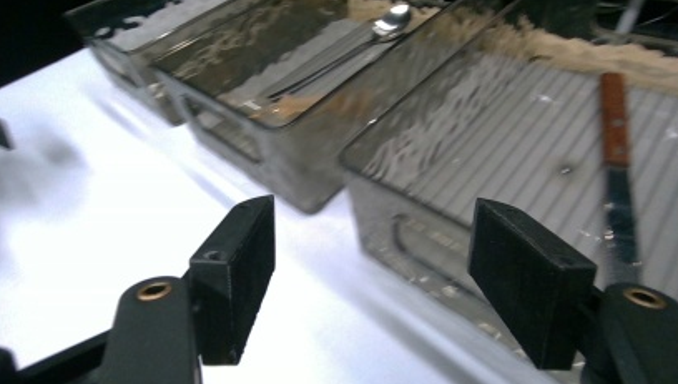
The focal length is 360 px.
Check which of the spot at <434, 356> and the spot at <281, 57> is farther from the camera. The spot at <281, 57>
Estimate how far from the lens the spot at <647, 14> is. 0.262 metres
How far apart are the spot at <647, 14> and the spot at <622, 80> in real space, point to point? 0.047 metres
From where this photo was taken, how far away is the spot at <100, 167>? 0.320 metres
Quick one: the spot at <396, 85> or the spot at <170, 183>, which is farther out from the camera? The spot at <170, 183>
What's the camera's distance to the spot at <622, 80>? 0.270 metres
